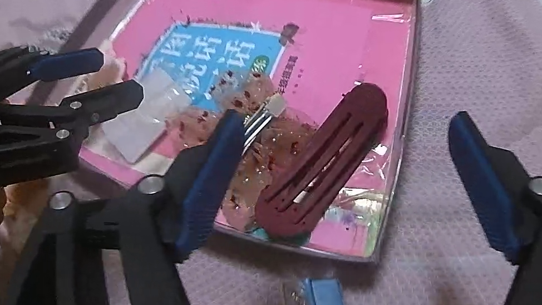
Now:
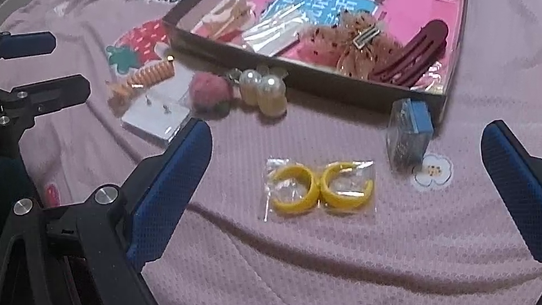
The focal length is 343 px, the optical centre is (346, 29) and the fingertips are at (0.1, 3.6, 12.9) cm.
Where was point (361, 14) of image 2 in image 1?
[249, 80]
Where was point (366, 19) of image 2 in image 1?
[253, 94]
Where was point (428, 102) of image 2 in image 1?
[340, 277]
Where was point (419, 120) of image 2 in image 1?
out of view
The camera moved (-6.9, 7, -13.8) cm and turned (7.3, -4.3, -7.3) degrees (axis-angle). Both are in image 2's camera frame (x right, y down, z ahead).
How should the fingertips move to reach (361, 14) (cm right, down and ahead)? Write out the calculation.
Same point in image 1: (249, 80)
Lens distortion: small
With the camera's turn undone = (249, 80) rotated by (-7.3, 4.3, 7.3) degrees = (266, 113)
Shift in y = 113 - 14 = 99 px
Pixels from centre = 113 - 29 = 84 px
Depth = (focal length · move down - pixels from centre · move ahead) / shift = (343 · 7 - 84 · (-13.8)) / 99 = (2401 - (-1159.2)) / 99 = 3560.2 / 99 = 36.0 cm
Right of the camera = (x - centre x) · depth / focal length = (361 - 346) · 36.0 / 343 = 1.6 cm
Down from the camera = (y - centre y) · depth / focal length = (14 - 29) · 36.0 / 343 = -1.6 cm
Offset = (right, down, depth) - fingertips = (1.6, -1.6, 36.0) - (0.1, 3.6, 12.9) = (1.5, -5.2, 23.1) cm
Between the fingers? no
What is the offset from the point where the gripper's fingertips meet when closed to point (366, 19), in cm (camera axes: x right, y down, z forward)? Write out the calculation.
Same point in image 1: (253, 94)
Lens distortion: small
With the camera's turn undone = (253, 94) rotated by (-7.3, 4.3, 7.3) degrees = (267, 128)
Shift in y = 128 - 19 = 109 px
Pixels from centre = 128 - 29 = 99 px
Depth = (focal length · move down - pixels from centre · move ahead) / shift = (343 · 7 - 99 · (-13.8)) / 109 = (2401 - (-1366.2)) / 109 = 3767.2 / 109 = 34.6 cm
Right of the camera = (x - centre x) · depth / focal length = (366 - 346) · 34.6 / 343 = 2.0 cm
Down from the camera = (y - centre y) · depth / focal length = (19 - 29) · 34.6 / 343 = -1.0 cm
Offset = (right, down, depth) - fingertips = (2.0, -1.0, 34.6) - (0.1, 3.6, 12.9) = (1.9, -4.6, 21.7) cm
Between the fingers? no
